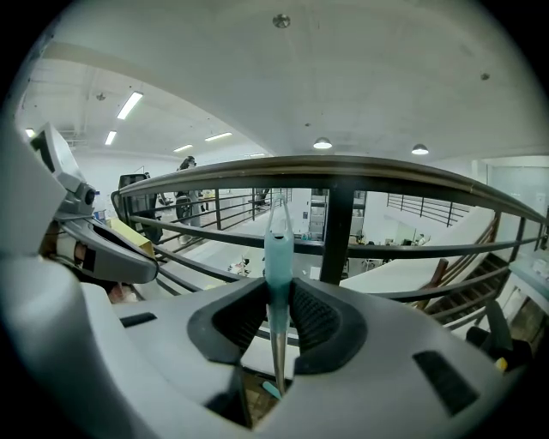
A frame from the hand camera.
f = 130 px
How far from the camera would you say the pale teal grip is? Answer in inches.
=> Roughly 3.7 inches.
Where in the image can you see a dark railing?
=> (342, 166)
